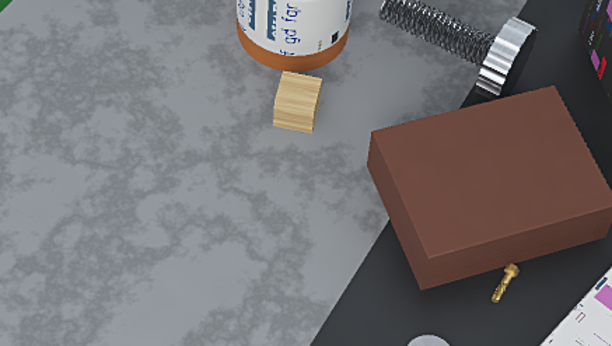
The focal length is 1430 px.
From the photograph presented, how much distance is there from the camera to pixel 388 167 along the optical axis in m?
0.735

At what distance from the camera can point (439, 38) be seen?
2.612 feet

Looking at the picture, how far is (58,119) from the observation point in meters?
0.784

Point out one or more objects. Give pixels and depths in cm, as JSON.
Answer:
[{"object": "bolt", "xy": [467, 42], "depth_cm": 78.9}]

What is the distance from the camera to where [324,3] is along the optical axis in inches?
30.16

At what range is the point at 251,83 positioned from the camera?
31.66 inches

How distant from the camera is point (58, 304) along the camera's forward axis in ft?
2.365
